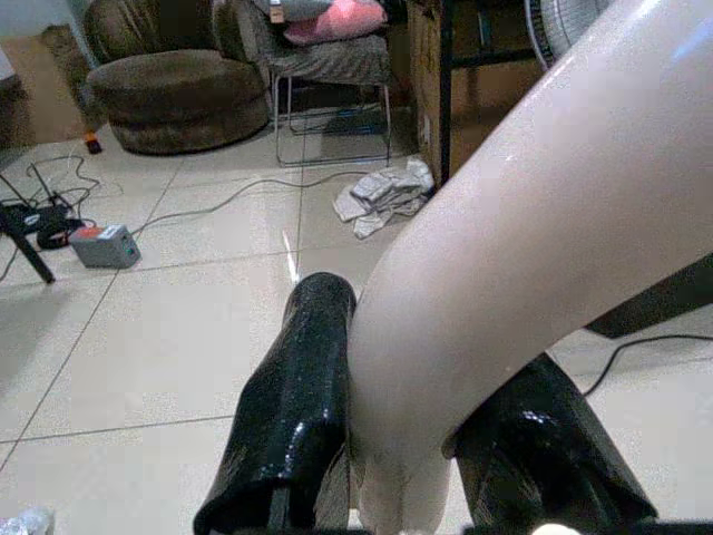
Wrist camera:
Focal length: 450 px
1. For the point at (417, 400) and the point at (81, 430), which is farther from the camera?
Probably the point at (81, 430).
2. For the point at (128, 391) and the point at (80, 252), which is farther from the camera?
Probably the point at (80, 252).
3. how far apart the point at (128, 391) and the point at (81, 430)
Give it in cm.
About 10.0 centimetres.
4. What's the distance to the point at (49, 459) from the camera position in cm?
80.7 centimetres or so.
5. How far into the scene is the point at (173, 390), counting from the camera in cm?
The depth is 89.3 centimetres.
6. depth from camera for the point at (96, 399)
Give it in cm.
Around 89.7 centimetres.
